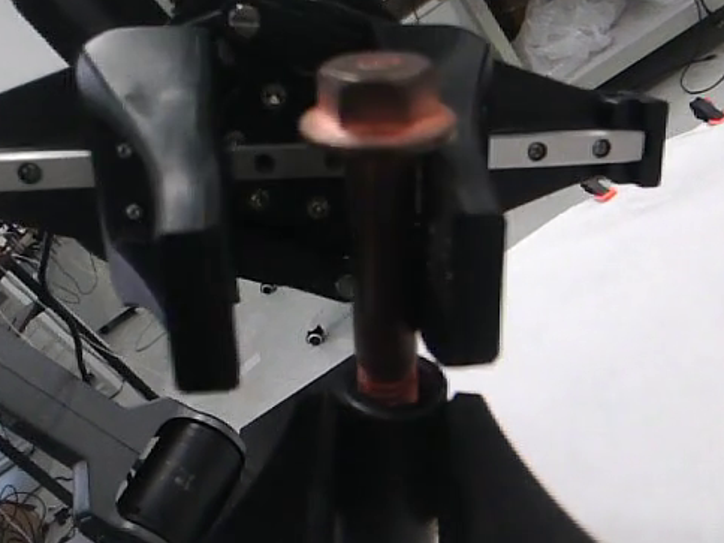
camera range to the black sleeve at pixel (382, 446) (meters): 0.10
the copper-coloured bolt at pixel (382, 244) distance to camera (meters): 0.09
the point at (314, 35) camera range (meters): 0.14
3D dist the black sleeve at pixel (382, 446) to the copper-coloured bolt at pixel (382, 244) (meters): 0.03
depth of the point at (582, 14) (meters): 2.53
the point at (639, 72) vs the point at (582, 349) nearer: point at (582, 349)
